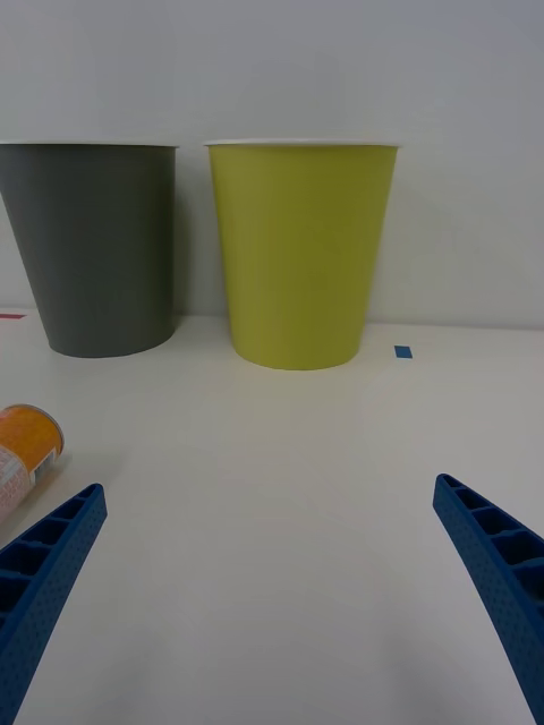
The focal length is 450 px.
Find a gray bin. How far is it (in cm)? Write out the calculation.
Position in the image: (96, 245)
Endpoints: (87, 144), (87, 356)
Size in the image = 356 - 144 = 212 px
Actual size ≈ 22.8 cm
Depth = focal length * actual size / size in the image = 450 * 22.8 / 212 = 48.4 cm
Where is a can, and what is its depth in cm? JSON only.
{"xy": [28, 444], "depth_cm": 29.1}
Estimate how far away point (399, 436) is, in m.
0.38
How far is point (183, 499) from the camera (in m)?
0.31
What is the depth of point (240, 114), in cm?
53.8
